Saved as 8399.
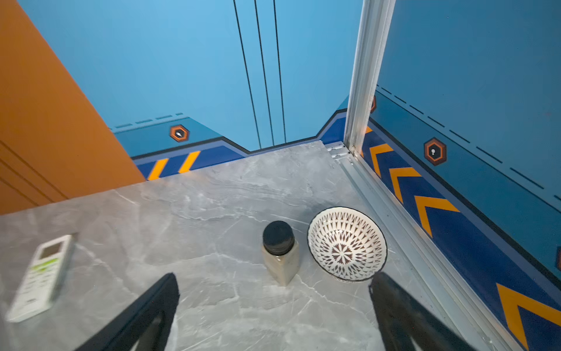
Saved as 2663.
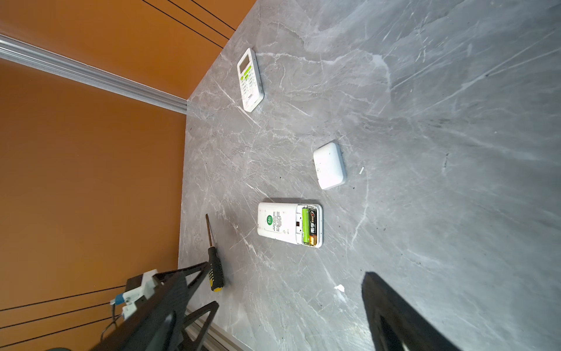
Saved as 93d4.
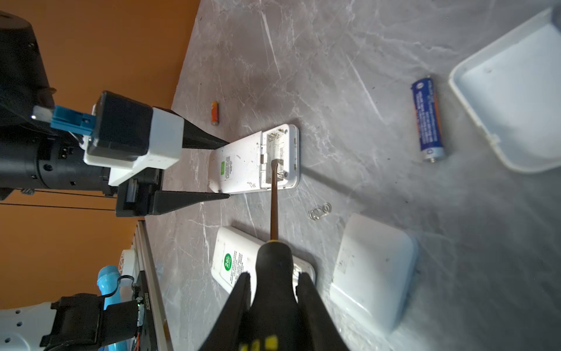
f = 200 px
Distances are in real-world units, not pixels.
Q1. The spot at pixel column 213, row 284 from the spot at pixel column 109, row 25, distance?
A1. The direct distance between the spot at pixel column 213, row 284 and the spot at pixel column 109, row 25 works out to 62.8cm.

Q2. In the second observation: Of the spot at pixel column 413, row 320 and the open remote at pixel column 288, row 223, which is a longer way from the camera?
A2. Of the spot at pixel column 413, row 320 and the open remote at pixel column 288, row 223, the one sitting further away is the open remote at pixel column 288, row 223.

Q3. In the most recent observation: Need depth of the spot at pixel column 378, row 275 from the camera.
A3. The spot at pixel column 378, row 275 lies at roughly 10.4cm from the camera.

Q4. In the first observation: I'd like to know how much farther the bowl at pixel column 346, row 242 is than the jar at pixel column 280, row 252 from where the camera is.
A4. Behind the jar at pixel column 280, row 252, at a greater camera distance, sits the bowl at pixel column 346, row 242, by 8.0cm.

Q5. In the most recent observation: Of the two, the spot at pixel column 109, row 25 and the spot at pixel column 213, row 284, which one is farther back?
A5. Comparing how far the spot at pixel column 109, row 25 and the spot at pixel column 213, row 284 are from the camera, the farther is the spot at pixel column 109, row 25.

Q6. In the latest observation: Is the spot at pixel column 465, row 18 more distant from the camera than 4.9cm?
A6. yes

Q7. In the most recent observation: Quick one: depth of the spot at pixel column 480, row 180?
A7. From where the picture was taken, the spot at pixel column 480, row 180 is about 9.1cm away.

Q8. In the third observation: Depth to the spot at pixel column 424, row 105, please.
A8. The distance between the lens and the spot at pixel column 424, row 105 is 10.5cm.

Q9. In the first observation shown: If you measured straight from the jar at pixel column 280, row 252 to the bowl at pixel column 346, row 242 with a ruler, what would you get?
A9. Taking depth into account, the jar at pixel column 280, row 252 and the bowl at pixel column 346, row 242 are 14.2cm apart.

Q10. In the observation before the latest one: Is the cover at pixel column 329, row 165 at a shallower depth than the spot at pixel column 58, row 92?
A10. yes

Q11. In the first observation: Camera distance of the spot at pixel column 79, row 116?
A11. The spot at pixel column 79, row 116 is at a depth of 40.7cm.

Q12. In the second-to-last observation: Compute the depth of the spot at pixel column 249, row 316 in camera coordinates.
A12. From the lens, the spot at pixel column 249, row 316 is about 36.2cm away.

